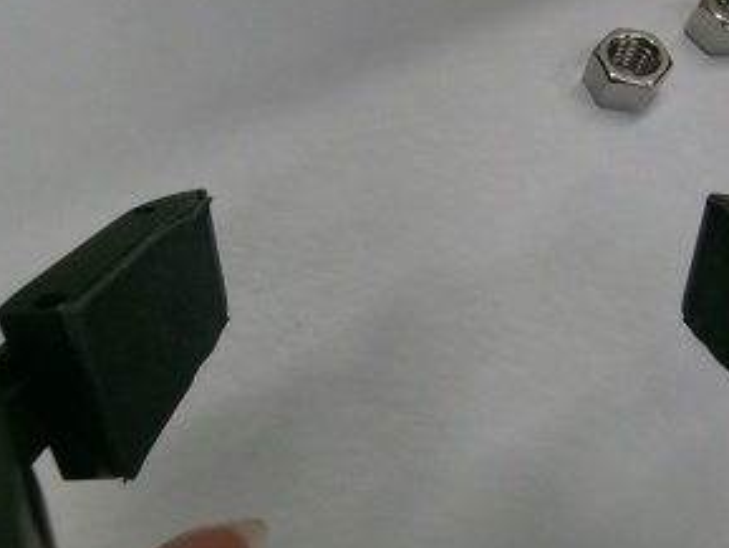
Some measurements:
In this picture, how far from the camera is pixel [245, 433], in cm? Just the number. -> 13.4
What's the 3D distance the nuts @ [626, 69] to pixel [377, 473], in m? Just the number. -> 0.134
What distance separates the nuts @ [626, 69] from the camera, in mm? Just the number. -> 155
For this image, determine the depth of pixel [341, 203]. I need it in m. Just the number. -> 0.155
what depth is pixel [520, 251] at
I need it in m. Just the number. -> 0.144
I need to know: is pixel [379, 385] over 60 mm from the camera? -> Yes.
